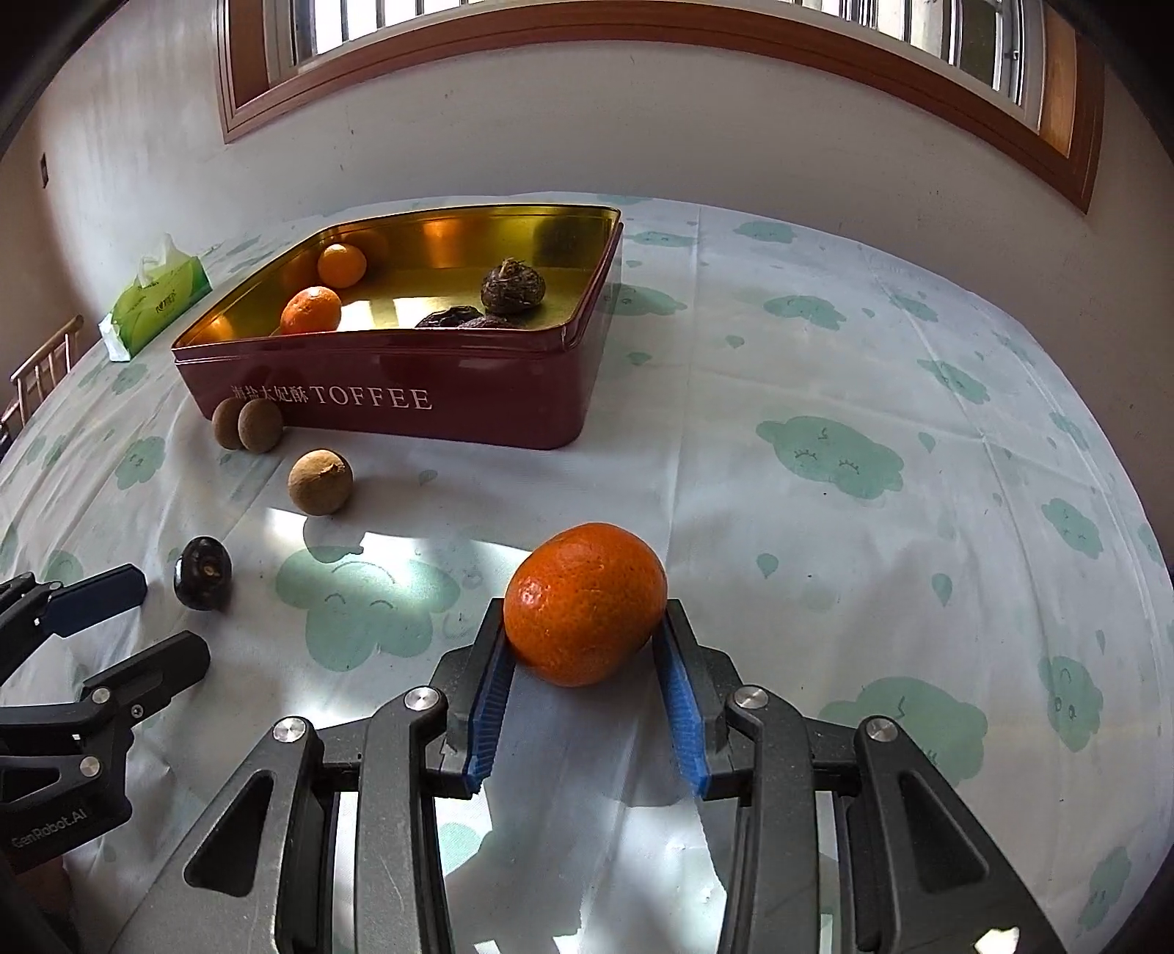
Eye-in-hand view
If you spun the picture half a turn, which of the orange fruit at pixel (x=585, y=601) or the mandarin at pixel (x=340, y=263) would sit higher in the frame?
The orange fruit.
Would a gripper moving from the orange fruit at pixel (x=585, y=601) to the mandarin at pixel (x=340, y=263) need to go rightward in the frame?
No.
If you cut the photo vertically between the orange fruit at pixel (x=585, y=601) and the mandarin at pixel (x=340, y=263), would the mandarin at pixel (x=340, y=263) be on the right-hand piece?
No.
